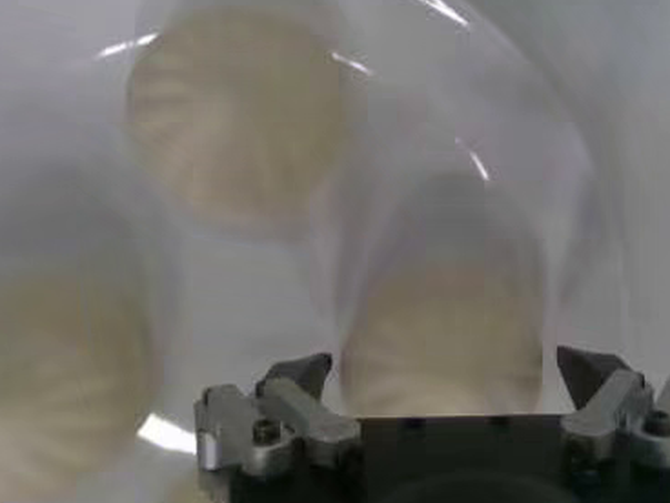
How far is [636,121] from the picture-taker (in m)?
0.25

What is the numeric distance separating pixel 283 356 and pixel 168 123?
104 mm

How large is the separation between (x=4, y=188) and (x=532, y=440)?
0.21m

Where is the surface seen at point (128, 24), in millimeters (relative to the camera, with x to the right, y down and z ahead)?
(-79, -88, 245)

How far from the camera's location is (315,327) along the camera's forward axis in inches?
9.99

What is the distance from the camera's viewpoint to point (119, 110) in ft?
0.82

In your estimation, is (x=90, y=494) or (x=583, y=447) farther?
(x=90, y=494)

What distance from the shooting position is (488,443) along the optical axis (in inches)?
5.71

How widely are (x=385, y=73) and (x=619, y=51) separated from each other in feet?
0.36

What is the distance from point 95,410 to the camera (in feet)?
0.82

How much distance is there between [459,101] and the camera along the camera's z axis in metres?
0.25

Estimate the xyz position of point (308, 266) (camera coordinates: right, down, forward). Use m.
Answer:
(-0.010, 0.006, 0.253)

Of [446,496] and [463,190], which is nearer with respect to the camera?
[446,496]

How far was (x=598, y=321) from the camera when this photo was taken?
0.814 ft

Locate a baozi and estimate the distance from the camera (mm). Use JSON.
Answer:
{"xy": [445, 299], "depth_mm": 237}

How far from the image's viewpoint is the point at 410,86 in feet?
0.82

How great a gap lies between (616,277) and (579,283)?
17mm
